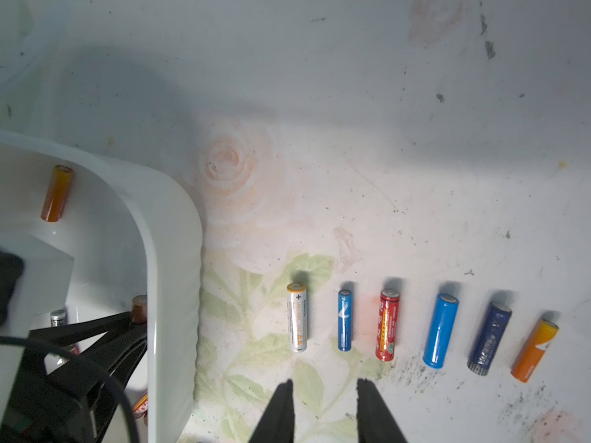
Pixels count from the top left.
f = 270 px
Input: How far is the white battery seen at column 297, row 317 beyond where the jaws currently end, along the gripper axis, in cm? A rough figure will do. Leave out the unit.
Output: 9
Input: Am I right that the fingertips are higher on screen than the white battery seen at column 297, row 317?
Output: no
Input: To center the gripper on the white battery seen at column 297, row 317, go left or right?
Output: left
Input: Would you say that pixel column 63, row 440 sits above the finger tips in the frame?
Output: no
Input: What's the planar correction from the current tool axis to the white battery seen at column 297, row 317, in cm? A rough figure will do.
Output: left 2, then down 5
